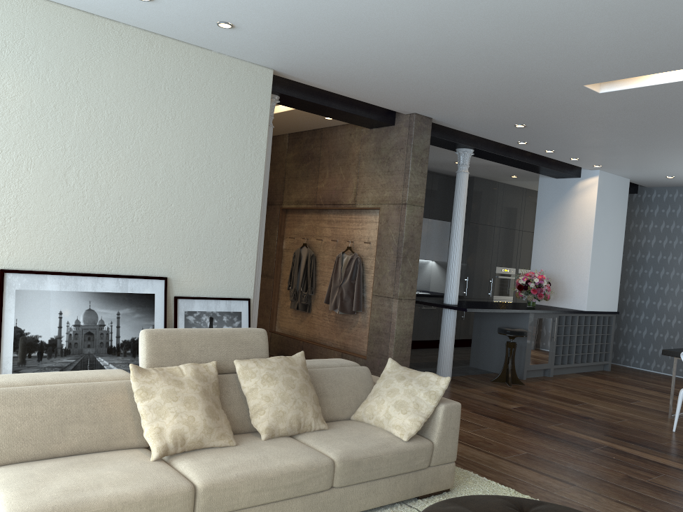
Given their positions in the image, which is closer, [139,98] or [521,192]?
[139,98]

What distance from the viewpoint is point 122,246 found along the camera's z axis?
184 inches

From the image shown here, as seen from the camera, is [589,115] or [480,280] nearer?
[589,115]

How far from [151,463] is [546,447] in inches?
138

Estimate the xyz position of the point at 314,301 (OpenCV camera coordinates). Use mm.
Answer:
(-341, 572, 7851)

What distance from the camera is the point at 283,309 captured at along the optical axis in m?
8.38

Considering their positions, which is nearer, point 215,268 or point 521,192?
point 215,268

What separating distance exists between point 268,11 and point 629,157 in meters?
5.61

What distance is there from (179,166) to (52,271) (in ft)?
4.10

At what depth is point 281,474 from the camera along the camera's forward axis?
9.91ft

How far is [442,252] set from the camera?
1099 cm

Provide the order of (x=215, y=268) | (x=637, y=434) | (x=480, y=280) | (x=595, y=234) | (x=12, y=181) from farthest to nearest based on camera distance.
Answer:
1. (x=480, y=280)
2. (x=595, y=234)
3. (x=637, y=434)
4. (x=215, y=268)
5. (x=12, y=181)

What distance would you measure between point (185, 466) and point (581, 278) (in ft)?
24.8

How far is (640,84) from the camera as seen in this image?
5.01 m

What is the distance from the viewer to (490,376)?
8.23 metres

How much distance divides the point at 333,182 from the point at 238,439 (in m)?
4.63

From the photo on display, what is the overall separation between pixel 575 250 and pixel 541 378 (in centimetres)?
207

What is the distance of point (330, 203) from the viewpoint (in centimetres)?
757

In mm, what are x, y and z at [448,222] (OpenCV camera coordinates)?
(1895, -590, 11034)

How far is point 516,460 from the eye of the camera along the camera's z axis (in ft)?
15.5

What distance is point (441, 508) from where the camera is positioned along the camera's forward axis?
108 inches

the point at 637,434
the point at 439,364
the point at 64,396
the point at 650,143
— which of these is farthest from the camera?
the point at 439,364

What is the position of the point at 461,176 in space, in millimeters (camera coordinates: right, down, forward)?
(1503, -995, 7790)
